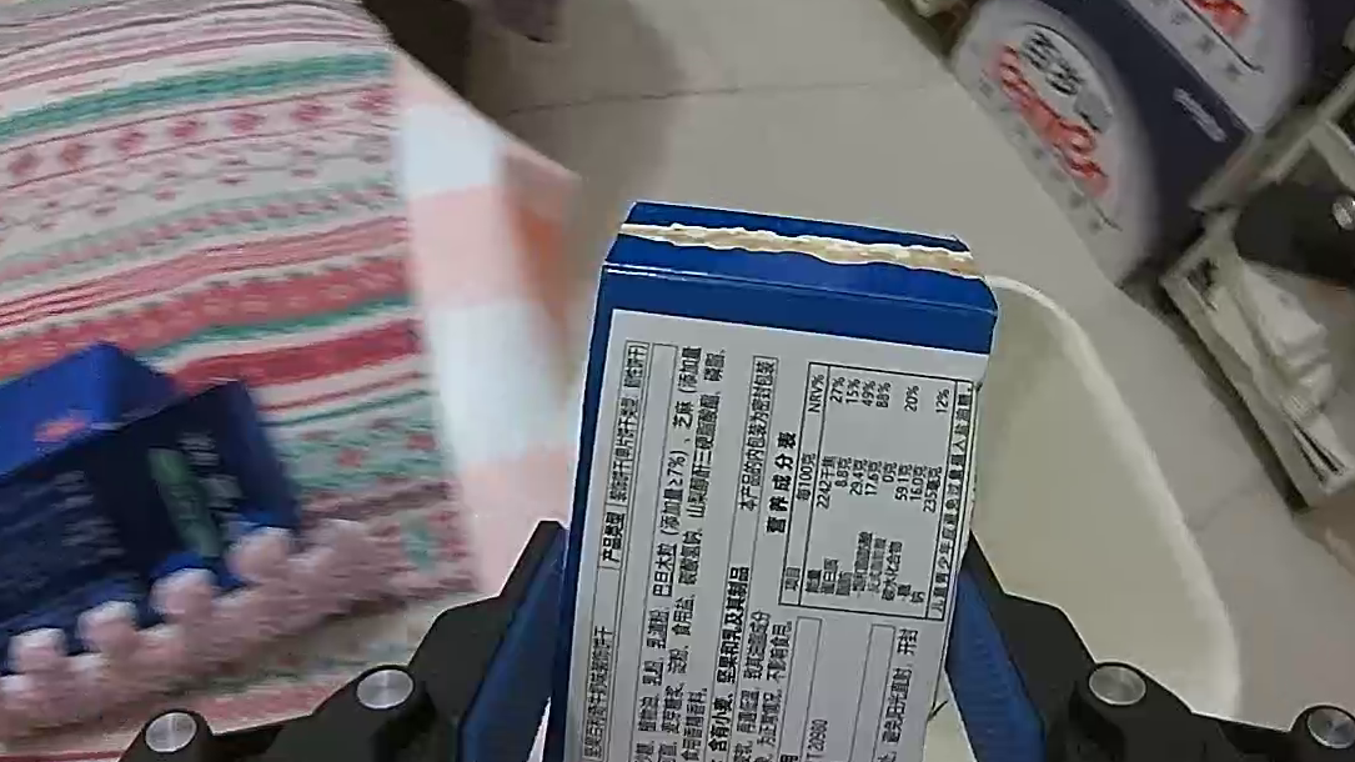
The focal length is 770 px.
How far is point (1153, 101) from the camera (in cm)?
66.9
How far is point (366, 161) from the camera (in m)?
0.267
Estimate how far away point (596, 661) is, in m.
0.096
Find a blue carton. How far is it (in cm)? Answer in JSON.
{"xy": [777, 420], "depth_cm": 9.9}
